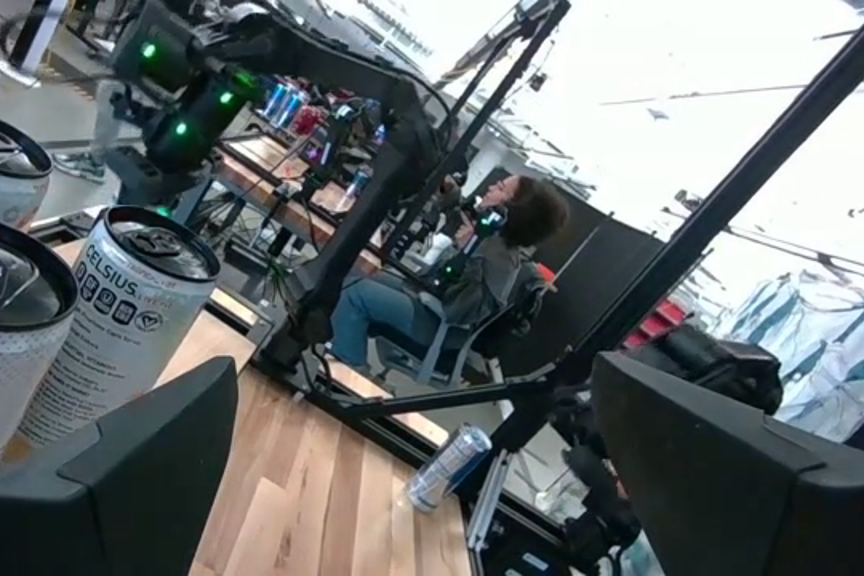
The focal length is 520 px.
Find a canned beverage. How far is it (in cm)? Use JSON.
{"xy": [466, 447], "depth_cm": 71.6}
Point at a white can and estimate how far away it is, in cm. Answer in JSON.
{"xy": [146, 269], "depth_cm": 20.4}
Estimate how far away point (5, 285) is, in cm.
14.6
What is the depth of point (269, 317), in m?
0.836
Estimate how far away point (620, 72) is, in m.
4.597
